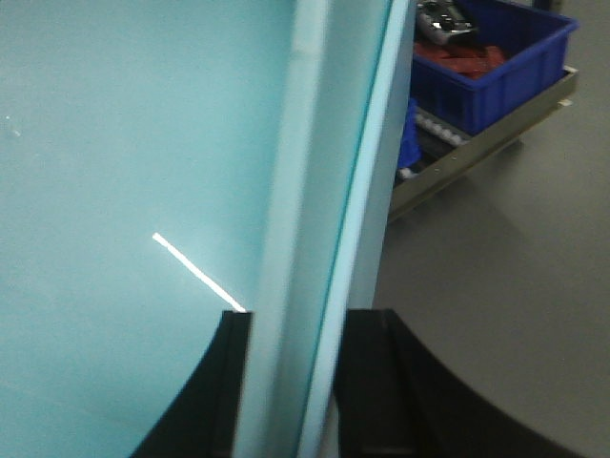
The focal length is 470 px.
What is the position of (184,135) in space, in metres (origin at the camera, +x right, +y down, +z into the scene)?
(-0.054, -0.035, 0.212)

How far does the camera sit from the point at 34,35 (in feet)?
0.681

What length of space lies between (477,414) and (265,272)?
4.0cm

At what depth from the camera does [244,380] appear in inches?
3.38

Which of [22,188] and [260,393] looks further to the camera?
[22,188]

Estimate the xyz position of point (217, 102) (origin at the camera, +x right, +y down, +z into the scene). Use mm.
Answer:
(-38, -49, 209)

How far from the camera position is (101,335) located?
0.217m

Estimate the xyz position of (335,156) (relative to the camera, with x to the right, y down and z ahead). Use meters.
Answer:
(0.006, -0.011, 0.097)

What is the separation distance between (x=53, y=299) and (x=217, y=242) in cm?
8.0

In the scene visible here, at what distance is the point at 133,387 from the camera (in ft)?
0.711

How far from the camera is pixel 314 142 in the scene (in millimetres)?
86

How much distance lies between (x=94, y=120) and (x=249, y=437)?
17.5cm

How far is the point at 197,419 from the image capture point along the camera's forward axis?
76 mm

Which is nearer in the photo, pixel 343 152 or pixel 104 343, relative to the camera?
pixel 343 152

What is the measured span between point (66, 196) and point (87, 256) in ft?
0.095

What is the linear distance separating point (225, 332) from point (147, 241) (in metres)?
0.129

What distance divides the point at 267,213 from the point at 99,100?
9.0 cm

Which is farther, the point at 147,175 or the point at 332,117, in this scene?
the point at 147,175

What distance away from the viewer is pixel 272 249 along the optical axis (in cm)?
8.4

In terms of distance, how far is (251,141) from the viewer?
209mm

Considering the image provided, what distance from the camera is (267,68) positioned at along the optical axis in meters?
0.203
